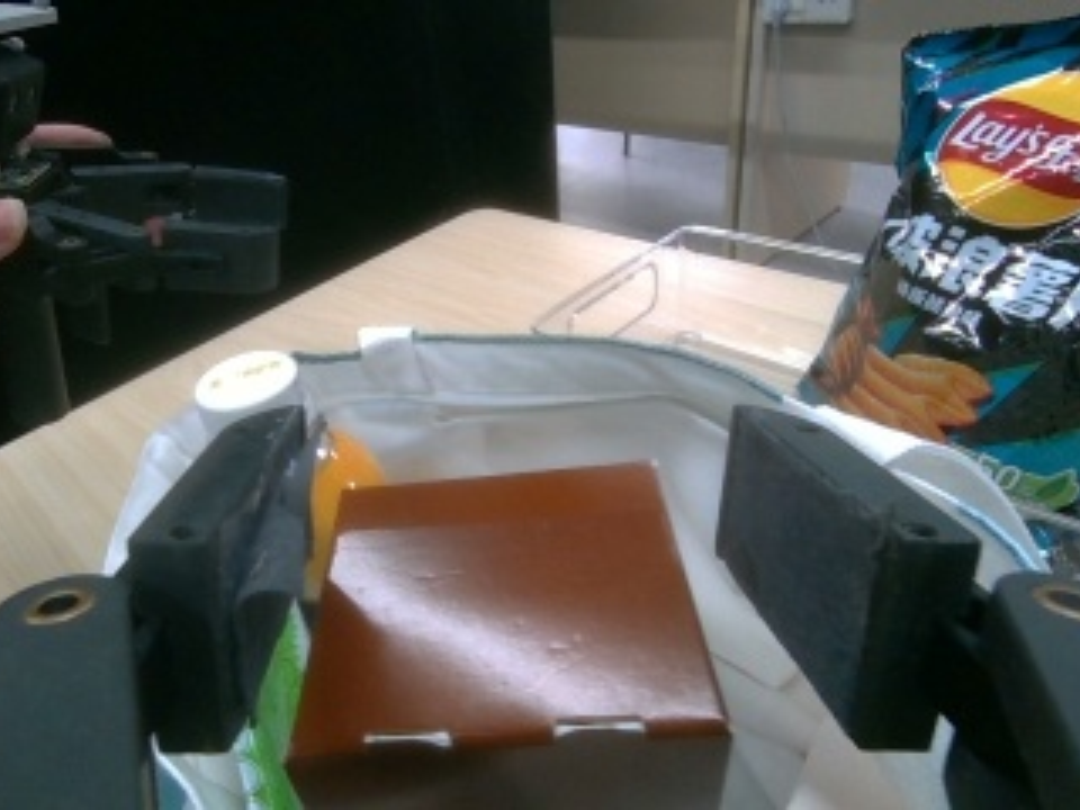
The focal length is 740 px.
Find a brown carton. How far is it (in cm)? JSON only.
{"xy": [507, 686], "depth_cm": 8.9}
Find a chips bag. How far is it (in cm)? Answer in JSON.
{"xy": [997, 349], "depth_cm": 27.1}
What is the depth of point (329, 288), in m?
0.633
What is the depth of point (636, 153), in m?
2.568
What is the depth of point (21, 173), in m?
0.271
